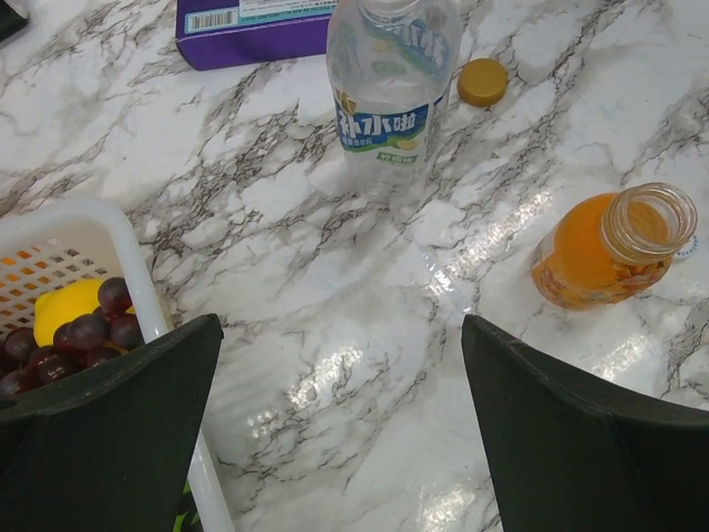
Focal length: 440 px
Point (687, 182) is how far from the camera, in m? Roughly 0.333m.
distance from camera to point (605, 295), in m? Roughly 0.260m from the viewpoint.
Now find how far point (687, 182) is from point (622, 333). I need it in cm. It comes to 13.3cm.
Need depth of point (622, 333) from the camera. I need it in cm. About 31.1cm.
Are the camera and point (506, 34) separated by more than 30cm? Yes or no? yes
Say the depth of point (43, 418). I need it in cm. I'd estimate 6.6cm.
